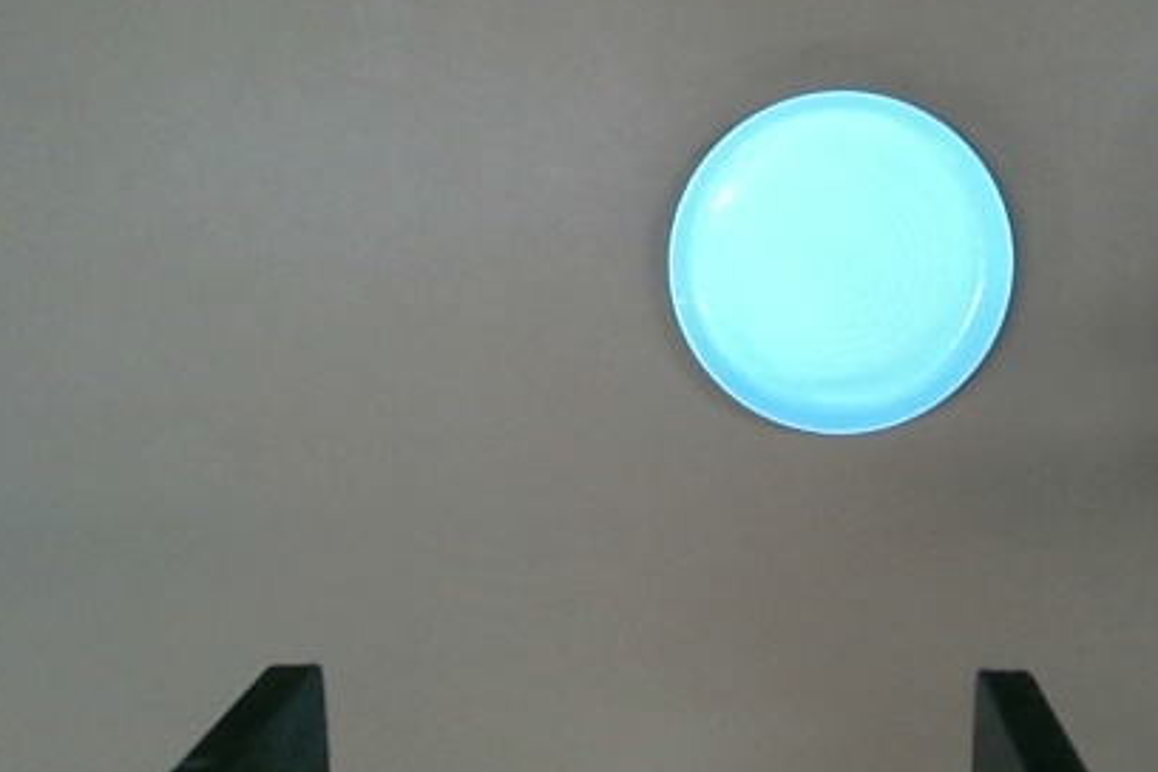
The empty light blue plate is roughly 188mm across.
